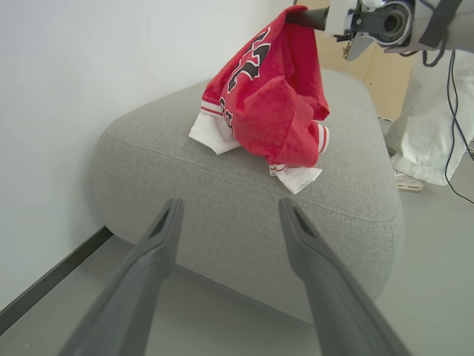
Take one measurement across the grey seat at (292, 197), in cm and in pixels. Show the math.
Physical size ~ 53.2 cm
Endpoints: (103, 218), (395, 187)
Size in pixels = sqrt((395 - 103)**2 + (218 - 187)**2) = 294 px
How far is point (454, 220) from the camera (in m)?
0.88
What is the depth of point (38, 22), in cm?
33.0
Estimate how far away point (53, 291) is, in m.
0.50
